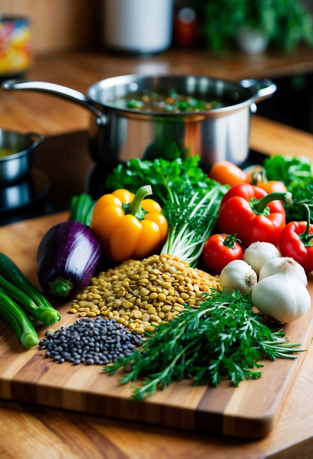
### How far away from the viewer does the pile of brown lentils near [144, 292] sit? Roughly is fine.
I'd estimate 96 cm.

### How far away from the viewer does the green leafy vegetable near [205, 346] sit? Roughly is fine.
I'd estimate 87 cm.

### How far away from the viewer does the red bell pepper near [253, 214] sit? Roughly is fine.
I'd estimate 107 cm.

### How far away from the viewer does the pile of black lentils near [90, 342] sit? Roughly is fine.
I'd estimate 91 cm.

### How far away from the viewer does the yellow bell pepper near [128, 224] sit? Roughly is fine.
I'd estimate 105 cm.

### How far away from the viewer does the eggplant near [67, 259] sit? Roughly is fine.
I'd estimate 98 cm.

